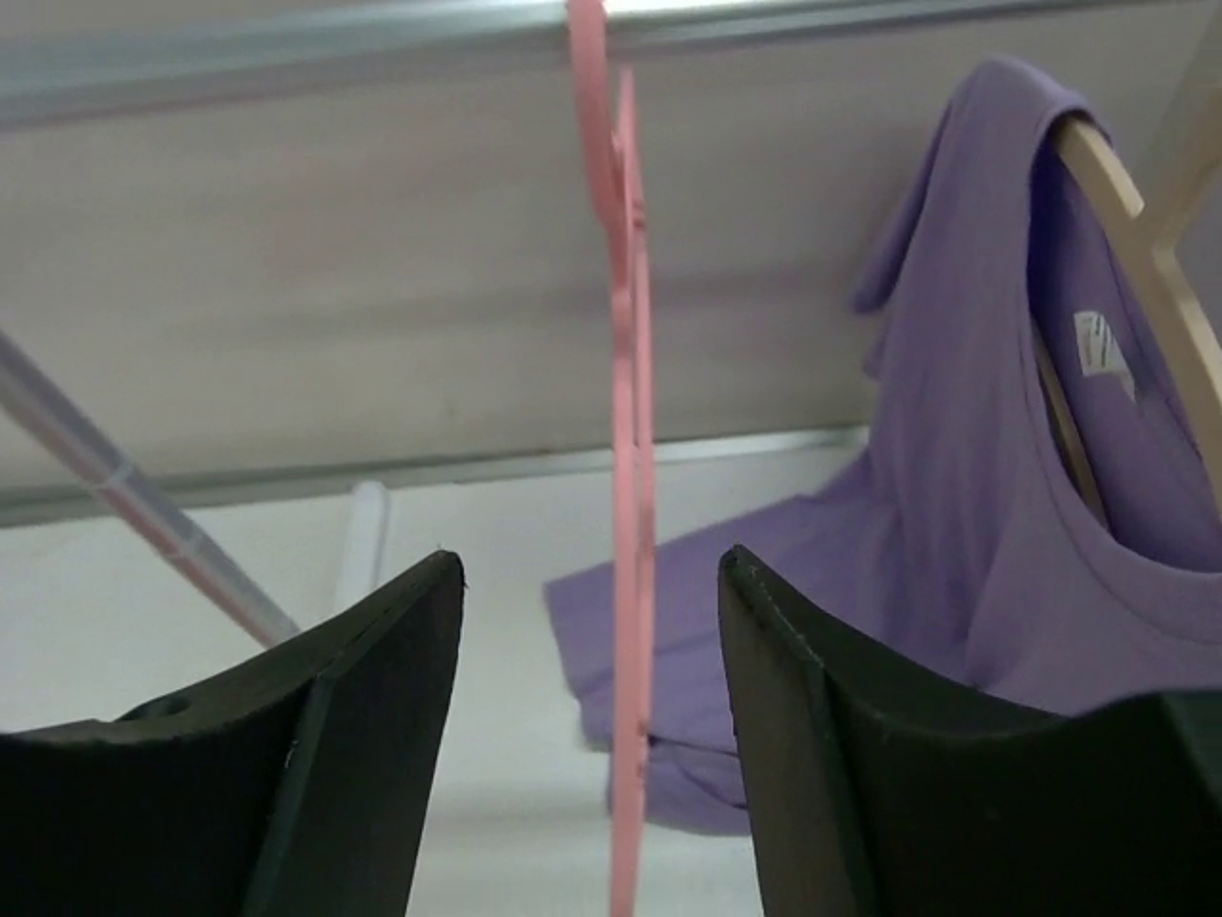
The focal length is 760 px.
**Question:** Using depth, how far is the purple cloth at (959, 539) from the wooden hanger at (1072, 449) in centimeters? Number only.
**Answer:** 20.1

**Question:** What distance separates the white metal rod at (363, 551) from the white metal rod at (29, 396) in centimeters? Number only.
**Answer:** 37.2

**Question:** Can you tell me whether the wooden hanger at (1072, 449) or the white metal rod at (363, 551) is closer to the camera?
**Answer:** wooden hanger

